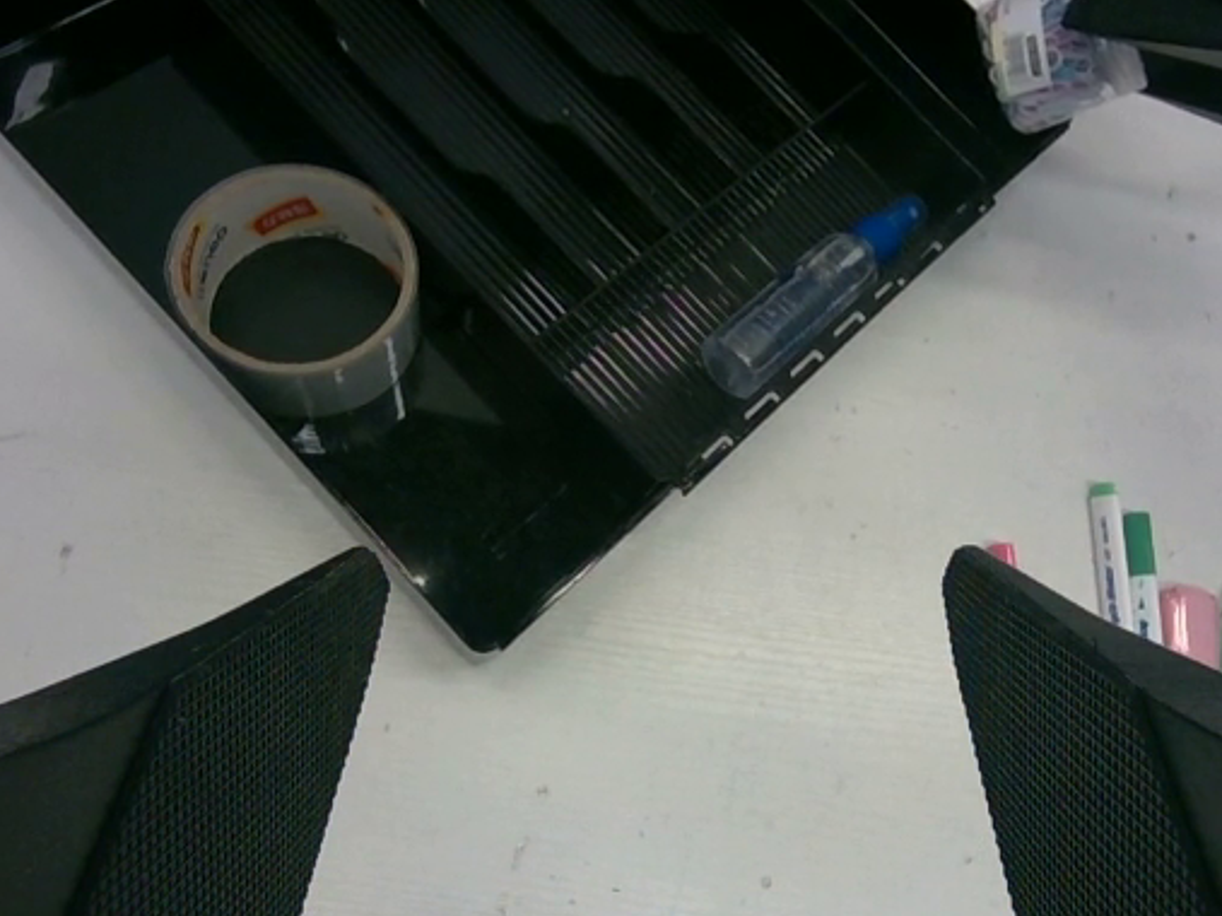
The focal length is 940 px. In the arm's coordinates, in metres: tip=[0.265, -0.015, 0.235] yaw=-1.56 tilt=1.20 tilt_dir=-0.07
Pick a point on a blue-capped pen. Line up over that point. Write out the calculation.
Blue-capped pen: pixel (806, 307)
Where the gripper would land: (540, 721)
Error right in the image ≈ 0.097 m
Error up in the image ≈ 0.167 m
Image right, in the arm's axes = (cos(yaw), sin(yaw)) = (cos(-1.56), sin(-1.56)) = (0.011, -1.000)
Image up, in the arm's axes = (-sin(yaw), cos(yaw)) = (1.000, 0.011)
Move = error right · image right + error up · image up = 0.097 · (0.011, -1.000) + 0.167 · (1.000, 0.011) = (0.168, -0.095) m
Goal = tip + move = (0.265, -0.015) + (0.168, -0.095) = (0.433, -0.110) m
Distance to move = √(0.168² + (-0.095)²) = 0.193 m
Already lined up (within 0.02 m)? 0.193 ≥ 0.02, so no
